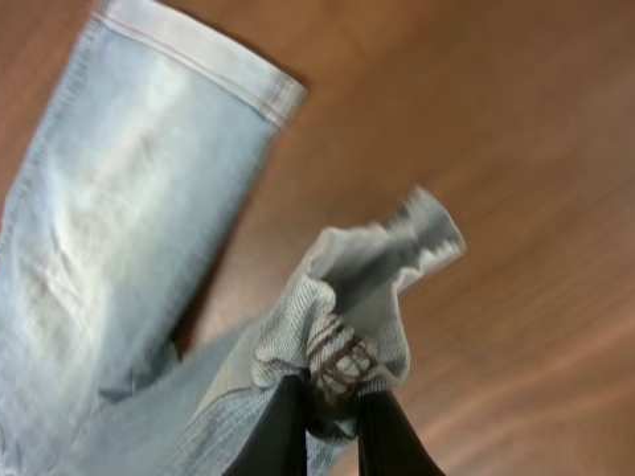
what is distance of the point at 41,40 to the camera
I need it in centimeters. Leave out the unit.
39.8

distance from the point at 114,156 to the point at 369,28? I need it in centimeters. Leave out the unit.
23.9

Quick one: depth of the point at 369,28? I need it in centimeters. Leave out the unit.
29.2

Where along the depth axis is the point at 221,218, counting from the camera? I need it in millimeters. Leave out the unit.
344

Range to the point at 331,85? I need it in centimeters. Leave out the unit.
30.4

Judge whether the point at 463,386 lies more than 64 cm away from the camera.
No.

